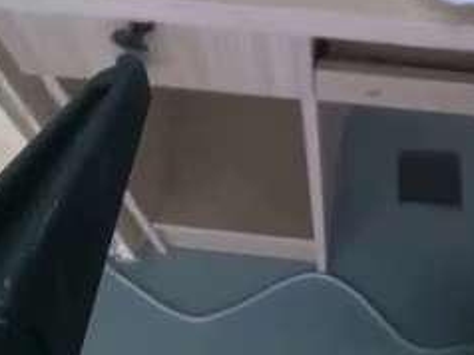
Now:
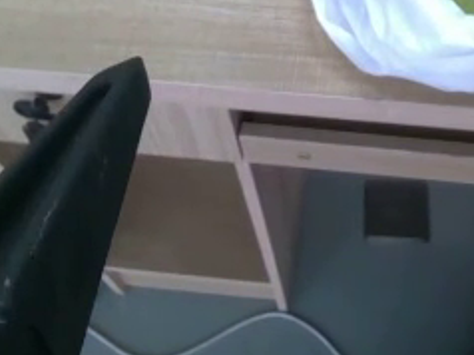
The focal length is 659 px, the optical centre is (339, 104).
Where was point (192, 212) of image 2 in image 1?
[236, 174]
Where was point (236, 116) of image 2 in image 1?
[315, 48]
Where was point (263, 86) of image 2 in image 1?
[351, 13]
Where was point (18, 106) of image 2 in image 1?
[116, 36]
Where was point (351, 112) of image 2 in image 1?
[431, 39]
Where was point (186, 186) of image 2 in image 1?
[230, 149]
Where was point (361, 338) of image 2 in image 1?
[398, 297]
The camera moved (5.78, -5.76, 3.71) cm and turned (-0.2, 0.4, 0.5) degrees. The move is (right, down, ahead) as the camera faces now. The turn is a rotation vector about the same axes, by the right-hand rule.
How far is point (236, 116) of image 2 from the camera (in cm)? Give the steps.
Match in image 1: (315, 48)
Lens distortion: small
Without the rotation = (315, 48) rotated by (0.2, -0.4, -0.5) degrees = (310, 46)
Parallax in x = 310 - 236 = 74 px
Pixels from centre = 310 - 339 = -29 px
Depth = (focal length * move right - pixels from centre * move ahead) / parallax = (659 * 5.78 - (-29) * 3.71) / 74 = (3809.02 - (-107.59)) / 74 = 3916.61 / 74 = 52.9 cm
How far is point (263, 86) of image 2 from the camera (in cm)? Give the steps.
Match in image 1: (351, 13)
Lens distortion: small
Without the rotation = (351, 13) rotated by (0.2, -0.4, -0.5) degrees = (346, 11)
Parallax in x = 346 - 263 = 83 px
Pixels from centre = 346 - 339 = 7 px
Depth = (focal length * move right - pixels from centre * move ahead) / parallax = (659 * 5.78 - 7 * 3.71) / 83 = (3809.02 - 25.97) / 83 = 3783.05 / 83 = 45.6 cm
